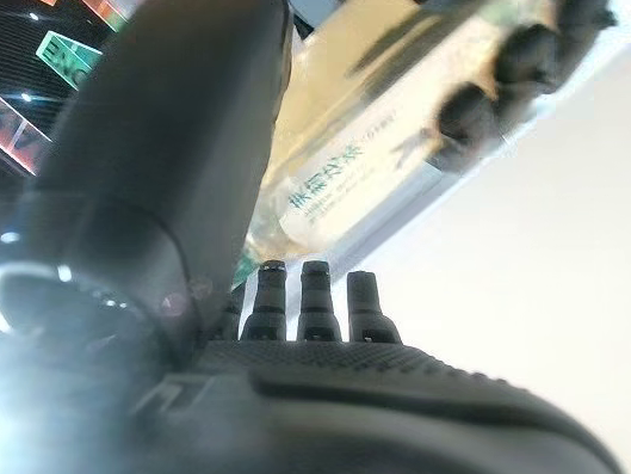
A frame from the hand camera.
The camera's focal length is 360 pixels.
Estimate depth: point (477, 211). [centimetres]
Approximately 28cm
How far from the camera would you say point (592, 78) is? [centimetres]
Approximately 26cm
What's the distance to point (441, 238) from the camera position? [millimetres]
Approximately 284mm
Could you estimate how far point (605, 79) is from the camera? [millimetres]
Approximately 259mm
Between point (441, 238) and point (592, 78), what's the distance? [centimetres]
Approximately 13cm
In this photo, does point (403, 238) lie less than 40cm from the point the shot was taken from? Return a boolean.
True
